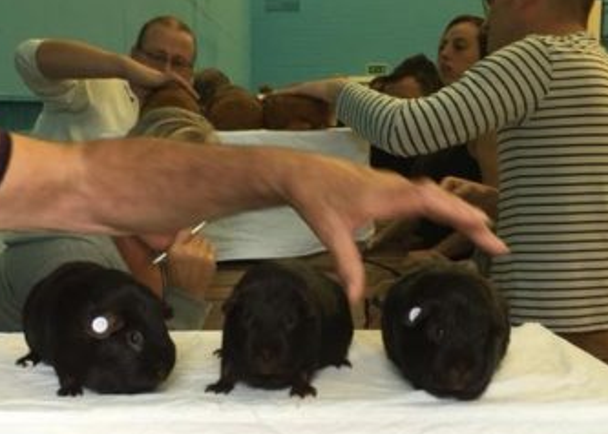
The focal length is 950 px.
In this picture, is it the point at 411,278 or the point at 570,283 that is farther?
the point at 570,283

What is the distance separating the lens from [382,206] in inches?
42.8

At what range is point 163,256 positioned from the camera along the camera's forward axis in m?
1.55

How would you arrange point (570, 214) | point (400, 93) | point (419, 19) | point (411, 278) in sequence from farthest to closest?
1. point (419, 19)
2. point (400, 93)
3. point (570, 214)
4. point (411, 278)

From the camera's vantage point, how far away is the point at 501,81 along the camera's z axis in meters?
2.05

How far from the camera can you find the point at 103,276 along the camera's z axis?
1.17 metres

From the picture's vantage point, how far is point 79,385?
107 cm

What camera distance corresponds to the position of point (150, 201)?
1264 millimetres

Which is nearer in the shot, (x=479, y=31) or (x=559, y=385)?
(x=559, y=385)

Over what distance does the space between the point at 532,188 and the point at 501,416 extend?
3.77 feet

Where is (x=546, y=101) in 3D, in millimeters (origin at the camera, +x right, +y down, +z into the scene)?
(510, -245, 2125)

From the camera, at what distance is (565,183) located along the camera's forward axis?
84.6 inches

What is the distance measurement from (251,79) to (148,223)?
52.9 ft

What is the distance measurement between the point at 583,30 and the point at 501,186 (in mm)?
407

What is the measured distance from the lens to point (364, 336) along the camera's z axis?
144cm

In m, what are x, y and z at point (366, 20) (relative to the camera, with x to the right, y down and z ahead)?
(1.04, -3.38, 16.82)

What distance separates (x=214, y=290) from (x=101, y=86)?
0.67 m

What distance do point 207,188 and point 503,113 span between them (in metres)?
1.00

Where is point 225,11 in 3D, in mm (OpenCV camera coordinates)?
(-1087, -2822, 13147)

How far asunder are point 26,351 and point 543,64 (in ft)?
4.28

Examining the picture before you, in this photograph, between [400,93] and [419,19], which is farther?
[419,19]

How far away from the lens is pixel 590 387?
1148 mm

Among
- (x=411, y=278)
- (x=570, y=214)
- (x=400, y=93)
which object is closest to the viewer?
(x=411, y=278)
